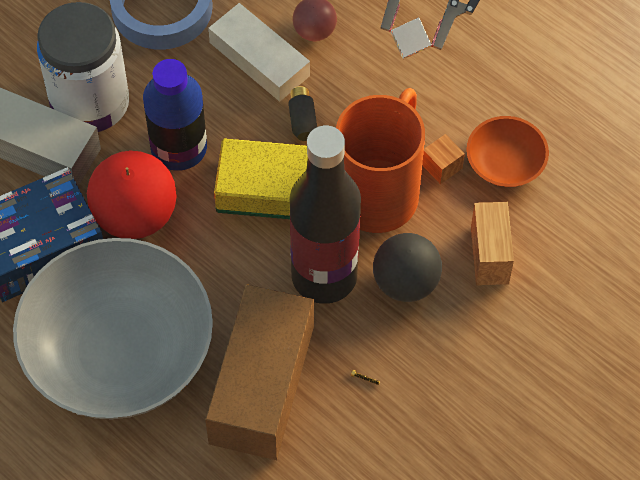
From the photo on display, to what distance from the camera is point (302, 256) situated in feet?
5.248

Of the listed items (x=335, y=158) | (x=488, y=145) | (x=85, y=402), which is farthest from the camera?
(x=488, y=145)

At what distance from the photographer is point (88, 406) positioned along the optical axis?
1.596 m

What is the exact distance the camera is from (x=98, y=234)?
164.6 centimetres

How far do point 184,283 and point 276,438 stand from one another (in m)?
0.173

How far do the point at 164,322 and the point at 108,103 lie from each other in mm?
216

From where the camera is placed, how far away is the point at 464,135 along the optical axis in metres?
1.749

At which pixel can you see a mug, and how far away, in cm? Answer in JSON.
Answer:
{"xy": [384, 145], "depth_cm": 170.6}

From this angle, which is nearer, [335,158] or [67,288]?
[335,158]

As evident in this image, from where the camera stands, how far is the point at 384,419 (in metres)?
1.612

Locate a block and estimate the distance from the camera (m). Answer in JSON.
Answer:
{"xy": [492, 243], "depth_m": 1.643}

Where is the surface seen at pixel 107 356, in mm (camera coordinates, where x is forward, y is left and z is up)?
(1635, 187, -103)

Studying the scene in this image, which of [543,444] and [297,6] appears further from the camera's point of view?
[297,6]

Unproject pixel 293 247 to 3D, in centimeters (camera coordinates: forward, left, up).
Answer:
(160.7, 2.3, -0.6)

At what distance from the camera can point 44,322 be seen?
1.633 metres

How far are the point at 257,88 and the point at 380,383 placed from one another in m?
0.327

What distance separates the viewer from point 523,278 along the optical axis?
167.7 cm

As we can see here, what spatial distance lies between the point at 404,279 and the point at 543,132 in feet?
0.766

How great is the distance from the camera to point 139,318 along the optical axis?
1.653 meters
